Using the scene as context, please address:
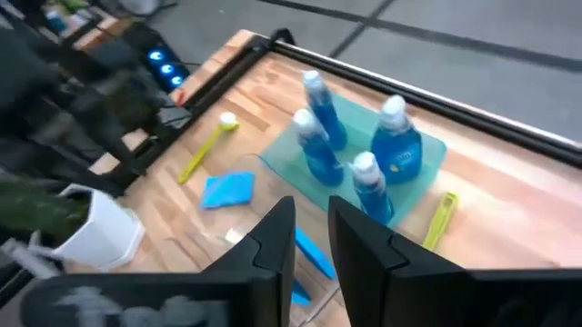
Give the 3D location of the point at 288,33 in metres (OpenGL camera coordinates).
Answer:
(-0.003, 0.354, -0.811)

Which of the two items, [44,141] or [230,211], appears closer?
[44,141]

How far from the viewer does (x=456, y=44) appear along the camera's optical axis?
170.7 centimetres

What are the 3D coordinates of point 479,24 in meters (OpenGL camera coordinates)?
(1.121, 0.808, -1.722)

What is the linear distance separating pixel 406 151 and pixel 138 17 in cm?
385.3

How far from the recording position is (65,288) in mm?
34

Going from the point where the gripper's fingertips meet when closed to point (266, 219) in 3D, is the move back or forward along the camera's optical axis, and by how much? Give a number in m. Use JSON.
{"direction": "back", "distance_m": 0.024}

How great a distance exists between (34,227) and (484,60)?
194.4 centimetres

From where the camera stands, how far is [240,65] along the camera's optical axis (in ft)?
2.635

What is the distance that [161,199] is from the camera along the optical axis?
66.5 cm

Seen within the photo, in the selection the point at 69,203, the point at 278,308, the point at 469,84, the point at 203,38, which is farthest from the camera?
the point at 203,38

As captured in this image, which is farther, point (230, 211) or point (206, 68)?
point (206, 68)

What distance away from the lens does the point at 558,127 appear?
124.6 centimetres

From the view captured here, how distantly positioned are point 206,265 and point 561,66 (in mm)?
1805

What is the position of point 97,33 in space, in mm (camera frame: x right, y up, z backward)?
(-942, 631, -1433)

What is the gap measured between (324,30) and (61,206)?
2.156 m

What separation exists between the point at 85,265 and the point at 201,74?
571 mm

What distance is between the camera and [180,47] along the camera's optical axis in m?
2.944

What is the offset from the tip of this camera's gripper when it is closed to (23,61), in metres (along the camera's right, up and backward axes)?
(-0.196, 0.088, -0.094)

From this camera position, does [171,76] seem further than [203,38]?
No

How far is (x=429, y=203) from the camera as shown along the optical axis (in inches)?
17.96

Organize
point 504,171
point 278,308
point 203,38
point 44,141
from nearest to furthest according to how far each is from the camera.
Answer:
point 278,308 → point 44,141 → point 504,171 → point 203,38

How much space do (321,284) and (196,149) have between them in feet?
1.432

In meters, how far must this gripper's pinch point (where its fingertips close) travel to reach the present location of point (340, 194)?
0.417

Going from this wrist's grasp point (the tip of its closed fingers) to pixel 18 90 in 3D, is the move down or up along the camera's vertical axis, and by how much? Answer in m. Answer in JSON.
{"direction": "up", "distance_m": 0.069}

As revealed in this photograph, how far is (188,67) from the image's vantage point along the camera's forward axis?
2.669 meters

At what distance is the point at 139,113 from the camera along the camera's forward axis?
66.5 cm
